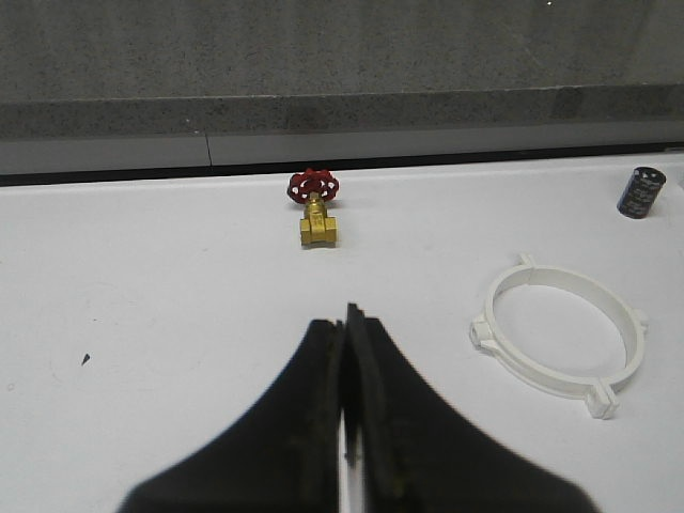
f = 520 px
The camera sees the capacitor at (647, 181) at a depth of 51.0cm.
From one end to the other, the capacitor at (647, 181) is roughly 5.3cm.
